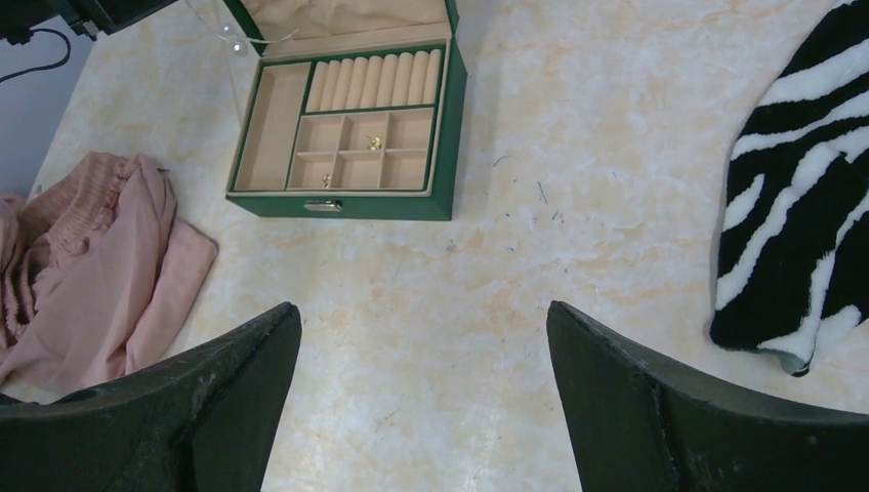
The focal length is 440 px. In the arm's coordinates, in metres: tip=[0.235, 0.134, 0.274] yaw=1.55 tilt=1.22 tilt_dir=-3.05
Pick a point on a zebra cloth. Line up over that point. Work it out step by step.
Zebra cloth: at (791, 292)
Going straight down, the gripper lands at: (514, 367)
Error right in the image ≈ 0.201 m
Error up in the image ≈ 0.043 m
Image right, in the arm's axes = (cos(yaw), sin(yaw)) = (cos(1.55), sin(1.55)) = (0.021, 1.000)
Image up, in the arm's axes = (-sin(yaw), cos(yaw)) = (-1.000, 0.021)
Move = error right × image right + error up × image up = 0.201 × (0.021, 1.000) + 0.043 × (-1.000, 0.021) = (-0.039, 0.202) m
Target = tip + move = (0.235, 0.134) + (-0.039, 0.202) = (0.196, 0.336) m
Length of the move = √((-0.039)² + 0.202²) = 0.206 m
Lined up already (within 0.02 m)? 0.206 ≥ 0.02, so no
